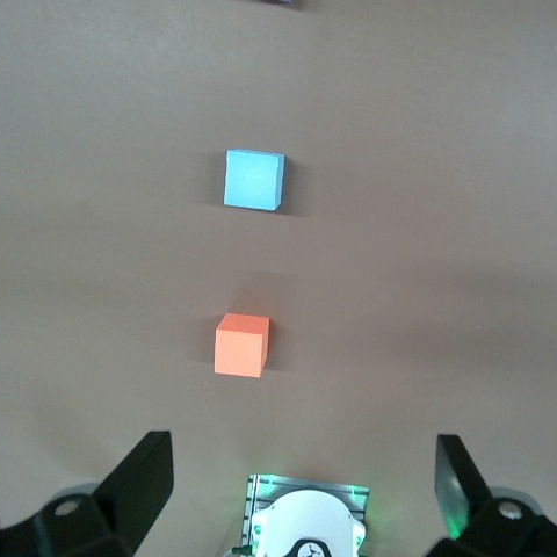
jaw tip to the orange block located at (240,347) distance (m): 0.430
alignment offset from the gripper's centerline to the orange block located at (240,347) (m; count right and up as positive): [-0.111, -0.074]
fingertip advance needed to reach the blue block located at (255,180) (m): 0.370
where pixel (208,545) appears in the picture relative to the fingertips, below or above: below
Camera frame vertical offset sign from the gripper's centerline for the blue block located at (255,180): up
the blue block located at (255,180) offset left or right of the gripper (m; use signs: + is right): -0.080
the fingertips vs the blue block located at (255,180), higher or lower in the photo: lower
